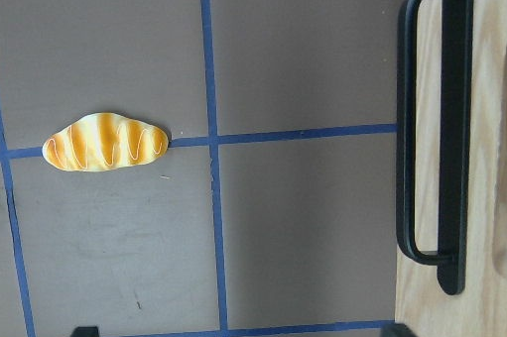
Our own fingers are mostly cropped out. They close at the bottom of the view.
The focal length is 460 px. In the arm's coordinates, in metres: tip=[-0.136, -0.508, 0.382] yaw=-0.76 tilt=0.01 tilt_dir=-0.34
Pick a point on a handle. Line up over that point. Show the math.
Handle: pixel (448, 258)
Going straight down, the gripper lands at: (219, 187)
Offset right in the image: about 0.152 m
Offset up in the image: about -0.022 m
Image right, in the arm's axes = (cos(yaw), sin(yaw)) = (cos(-0.76), sin(-0.76)) = (0.725, -0.689)
Image up, in the arm's axes = (-sin(yaw), cos(yaw)) = (0.689, 0.725)
Move = offset right * image right + offset up * image up = 0.152 * (0.725, -0.689) + (-0.022) * (0.689, 0.725) = (0.095, -0.121) m
Target = tip + move = (-0.136, -0.508) + (0.095, -0.121) = (-0.041, -0.629) m
Distance to move = sqrt(0.095^2 + (-0.121)^2) = 0.154 m
Lined up to begin with (within 0.02 m)? 0.154 >= 0.02, so no
